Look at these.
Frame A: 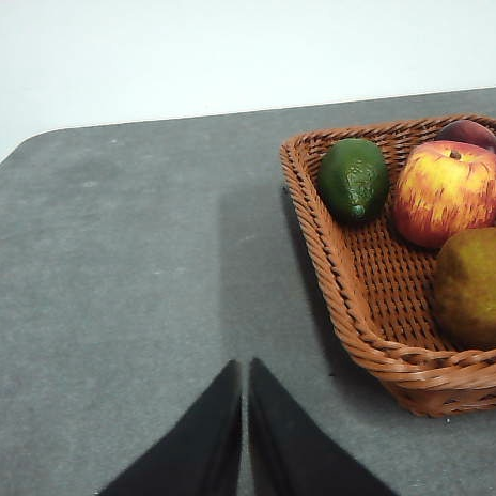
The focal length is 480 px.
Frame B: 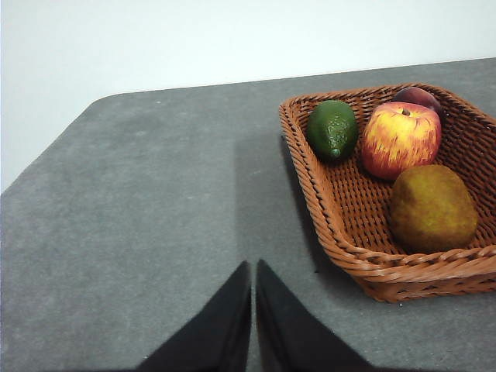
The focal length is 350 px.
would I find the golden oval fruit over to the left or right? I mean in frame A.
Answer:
Right
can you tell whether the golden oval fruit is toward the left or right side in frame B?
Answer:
Right
